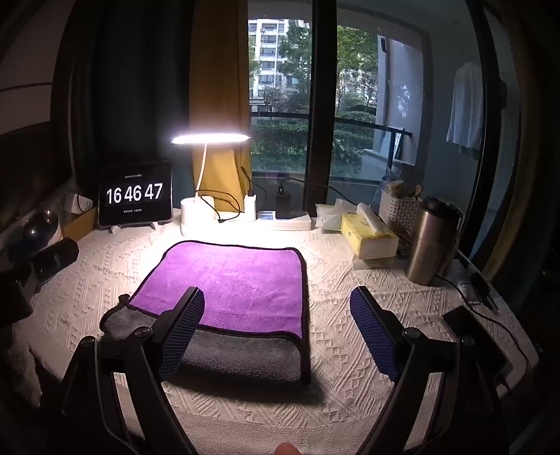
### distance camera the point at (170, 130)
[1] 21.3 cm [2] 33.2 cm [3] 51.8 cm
[3] 51.8 cm

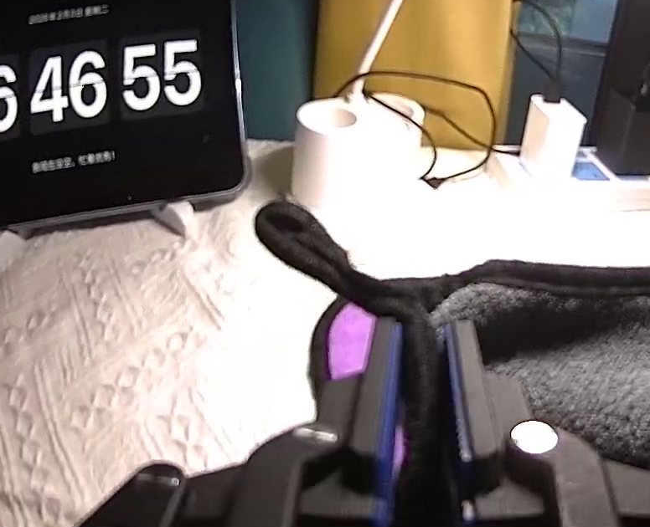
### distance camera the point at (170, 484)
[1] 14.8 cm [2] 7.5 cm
[2] 7.5 cm

